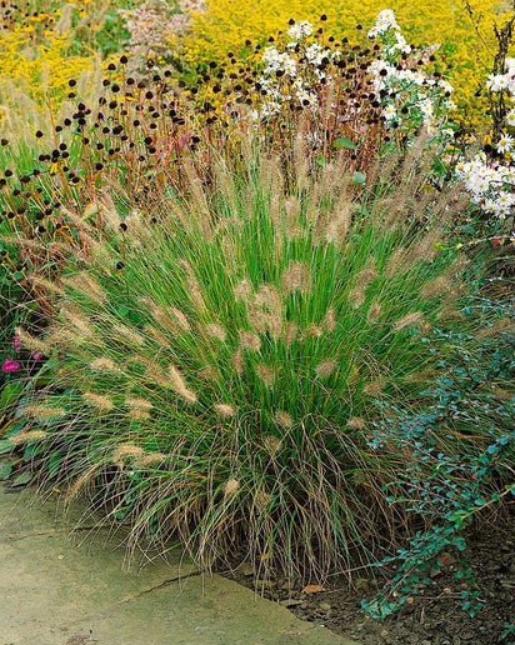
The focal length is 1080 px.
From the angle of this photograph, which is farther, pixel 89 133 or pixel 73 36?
pixel 73 36

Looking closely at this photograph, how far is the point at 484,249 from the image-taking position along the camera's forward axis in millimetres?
4252

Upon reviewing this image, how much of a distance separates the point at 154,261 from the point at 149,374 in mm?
601

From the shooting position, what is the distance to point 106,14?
9.67 metres

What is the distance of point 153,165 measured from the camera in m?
4.72

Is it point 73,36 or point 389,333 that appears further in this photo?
point 73,36

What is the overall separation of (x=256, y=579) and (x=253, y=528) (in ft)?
0.64

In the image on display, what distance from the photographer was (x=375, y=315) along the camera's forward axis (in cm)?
331

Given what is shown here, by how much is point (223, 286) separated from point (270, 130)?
1628 mm

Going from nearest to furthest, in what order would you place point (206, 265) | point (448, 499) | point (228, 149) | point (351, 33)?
point (448, 499) → point (206, 265) → point (228, 149) → point (351, 33)

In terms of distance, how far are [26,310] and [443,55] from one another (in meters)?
3.78

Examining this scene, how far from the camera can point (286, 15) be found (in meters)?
7.55

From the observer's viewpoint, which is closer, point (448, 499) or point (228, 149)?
point (448, 499)

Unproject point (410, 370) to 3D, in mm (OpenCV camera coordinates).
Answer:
(512, 161, 3606)

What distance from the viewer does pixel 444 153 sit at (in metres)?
5.04

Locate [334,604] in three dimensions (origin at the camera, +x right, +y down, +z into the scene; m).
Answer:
(0.23, 0.84, 3.23)

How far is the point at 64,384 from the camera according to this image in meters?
3.89

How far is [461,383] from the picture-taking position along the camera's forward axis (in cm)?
328

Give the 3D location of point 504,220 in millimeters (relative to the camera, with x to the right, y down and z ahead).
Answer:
(991, -409, 4316)

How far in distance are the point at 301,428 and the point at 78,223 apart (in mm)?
1127

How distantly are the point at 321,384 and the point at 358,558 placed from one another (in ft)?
1.85

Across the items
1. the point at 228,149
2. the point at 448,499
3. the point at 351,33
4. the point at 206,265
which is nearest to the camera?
the point at 448,499

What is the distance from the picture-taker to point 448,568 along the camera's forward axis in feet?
10.7
